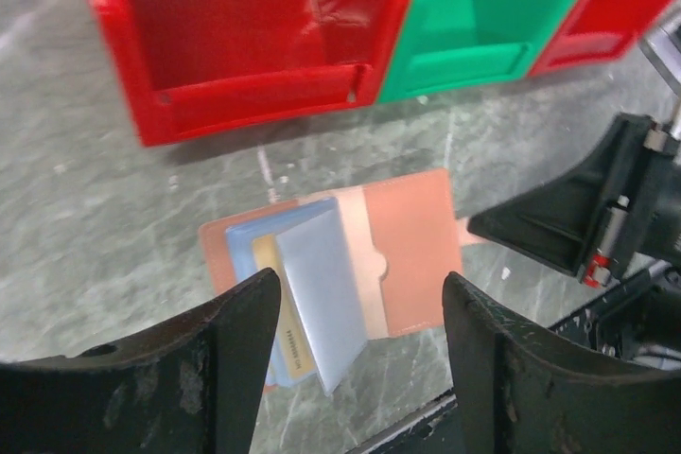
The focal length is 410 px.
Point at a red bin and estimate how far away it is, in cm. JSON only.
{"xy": [231, 63], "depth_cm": 21.6}
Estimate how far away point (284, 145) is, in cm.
23.6
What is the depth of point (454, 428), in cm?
33.5
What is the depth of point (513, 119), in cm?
32.5
